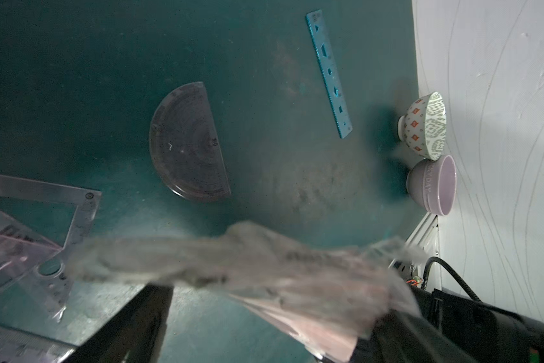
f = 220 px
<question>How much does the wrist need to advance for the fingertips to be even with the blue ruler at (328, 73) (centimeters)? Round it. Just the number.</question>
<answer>25</answer>
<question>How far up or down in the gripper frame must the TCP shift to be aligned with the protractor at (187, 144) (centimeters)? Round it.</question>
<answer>2 up</answer>
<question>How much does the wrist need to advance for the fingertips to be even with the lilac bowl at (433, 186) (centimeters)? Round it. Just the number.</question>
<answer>28</answer>
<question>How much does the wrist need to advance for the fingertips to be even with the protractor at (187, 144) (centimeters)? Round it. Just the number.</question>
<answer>11</answer>
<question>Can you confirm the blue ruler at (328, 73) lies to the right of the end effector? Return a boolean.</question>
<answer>true</answer>
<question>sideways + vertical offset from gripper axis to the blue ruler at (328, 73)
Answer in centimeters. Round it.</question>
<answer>8 to the right and 6 up</answer>
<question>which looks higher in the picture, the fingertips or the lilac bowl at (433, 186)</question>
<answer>the lilac bowl at (433, 186)</answer>
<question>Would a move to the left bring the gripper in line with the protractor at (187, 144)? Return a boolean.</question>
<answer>true</answer>
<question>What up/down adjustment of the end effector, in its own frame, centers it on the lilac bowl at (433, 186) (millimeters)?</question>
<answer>125 down</answer>
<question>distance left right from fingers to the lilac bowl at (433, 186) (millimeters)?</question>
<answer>309 to the right</answer>
